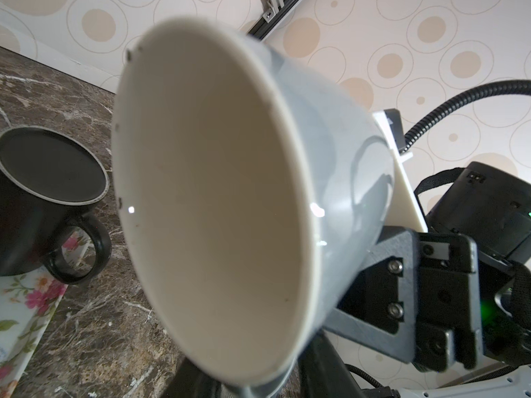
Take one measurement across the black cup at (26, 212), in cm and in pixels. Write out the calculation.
Actual size ≈ 12.2 cm
Edge pixels: (20, 273), (36, 126)
Size in pixels = √((36 − 20)² + (273 − 126)²) = 148 px
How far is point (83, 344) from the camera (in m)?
0.22
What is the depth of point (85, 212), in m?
0.20
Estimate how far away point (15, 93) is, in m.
0.32
